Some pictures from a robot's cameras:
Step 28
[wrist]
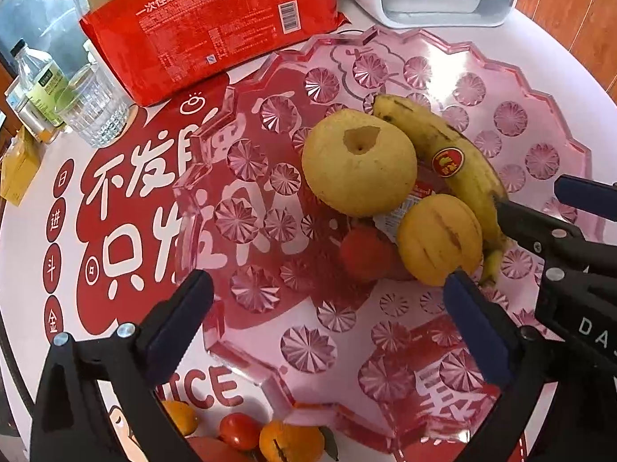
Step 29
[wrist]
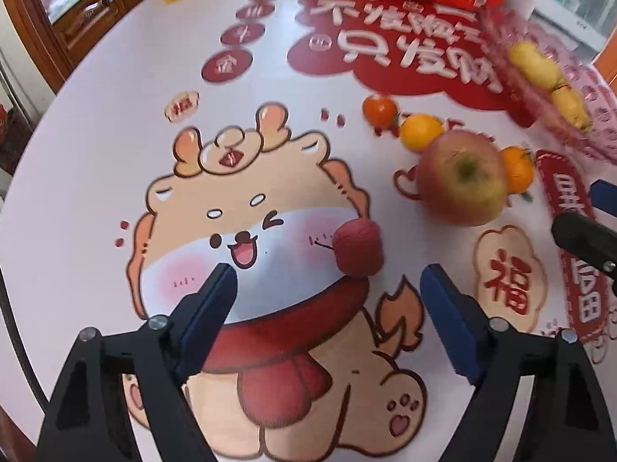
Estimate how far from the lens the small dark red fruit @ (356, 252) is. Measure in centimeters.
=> 14
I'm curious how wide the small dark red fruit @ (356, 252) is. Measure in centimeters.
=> 3
